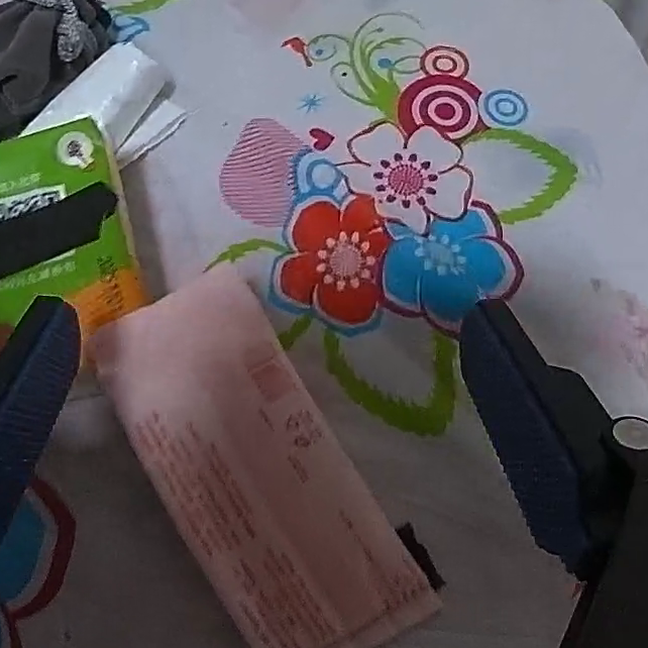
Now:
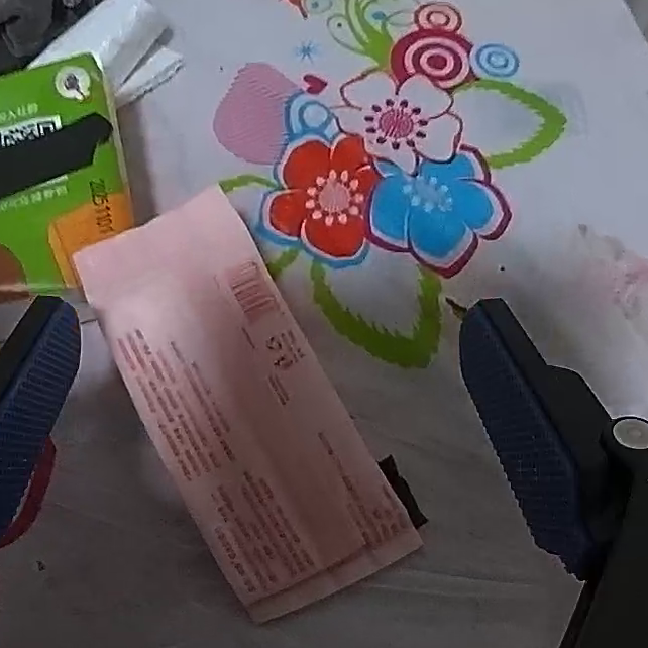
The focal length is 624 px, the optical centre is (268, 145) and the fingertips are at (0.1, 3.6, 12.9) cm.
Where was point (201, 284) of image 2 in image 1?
[216, 363]
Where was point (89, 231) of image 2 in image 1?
[99, 310]
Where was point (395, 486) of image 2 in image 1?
[413, 552]
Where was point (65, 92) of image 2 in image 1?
[67, 159]
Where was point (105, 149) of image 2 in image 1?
[111, 222]
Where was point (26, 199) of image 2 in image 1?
[34, 276]
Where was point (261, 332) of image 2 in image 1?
[278, 411]
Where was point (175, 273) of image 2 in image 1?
[189, 352]
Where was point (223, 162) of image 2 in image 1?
[231, 224]
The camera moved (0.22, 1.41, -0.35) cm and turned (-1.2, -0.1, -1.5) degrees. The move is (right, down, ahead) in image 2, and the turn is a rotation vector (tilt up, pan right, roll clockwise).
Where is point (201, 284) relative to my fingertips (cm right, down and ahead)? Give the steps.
Match in image 1: (216, 363)
Lens distortion: too large to triangulate
Estimated depth ~ 11.5 cm
Right of the camera = (x - centre x) * depth / focal length = (201 - 268) * 11.5 / 624 = -1.2 cm
Down from the camera = (y - centre y) * depth / focal length = (284 - 145) * 11.5 / 624 = 2.6 cm
From the fingertips = (right, down, depth) - fingertips = (-1.2, 2.6, 11.5) - (0.1, 3.6, 12.9) = (-1.3, -1.0, -1.4) cm
Between the fingers? maybe
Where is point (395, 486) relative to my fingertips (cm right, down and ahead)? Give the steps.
Match in image 1: (413, 552)
Lens distortion: too large to triangulate
Estimated depth ~ 11.6 cm
Right of the camera ~ 2.7 cm
Down from the camera ~ 7.2 cm
From the fingertips = (right, down, depth) - fingertips = (2.7, 7.2, 11.6) - (0.1, 3.6, 12.9) = (2.6, 3.6, -1.3) cm
Between the fingers? no
